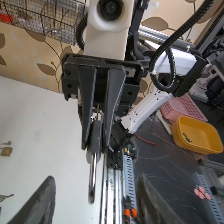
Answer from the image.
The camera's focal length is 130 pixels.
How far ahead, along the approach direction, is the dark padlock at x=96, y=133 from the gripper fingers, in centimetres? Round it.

Roughly 3 cm.

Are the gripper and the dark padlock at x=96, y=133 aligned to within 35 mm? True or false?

True.

